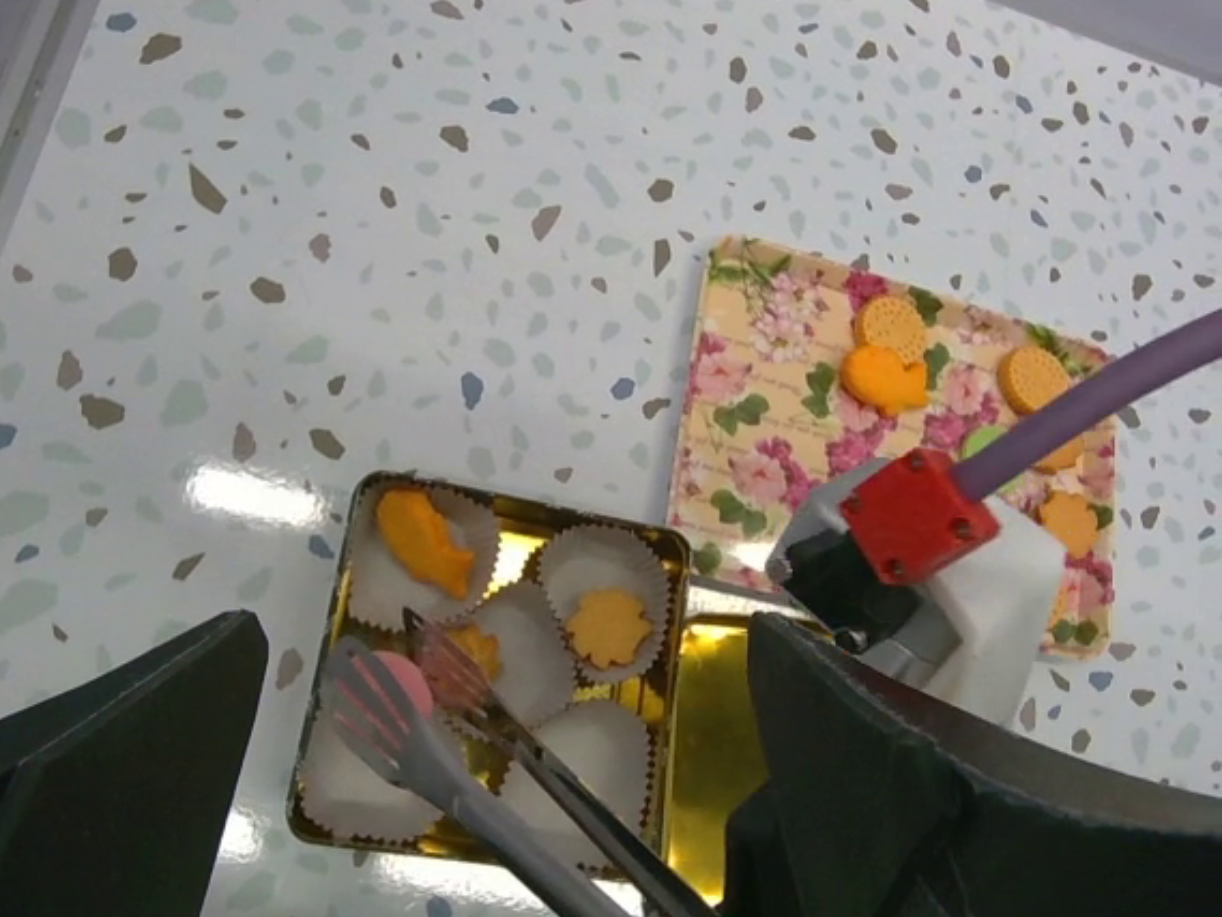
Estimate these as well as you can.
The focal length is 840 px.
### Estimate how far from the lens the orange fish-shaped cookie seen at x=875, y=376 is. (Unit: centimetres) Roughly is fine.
51 cm

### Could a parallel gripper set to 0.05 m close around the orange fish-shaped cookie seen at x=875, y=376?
yes

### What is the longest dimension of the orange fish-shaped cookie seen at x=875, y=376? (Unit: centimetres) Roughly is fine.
6 cm

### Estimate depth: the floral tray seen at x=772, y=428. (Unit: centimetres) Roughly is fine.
50 cm

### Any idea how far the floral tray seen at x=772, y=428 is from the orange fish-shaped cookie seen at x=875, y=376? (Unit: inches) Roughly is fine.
3 in

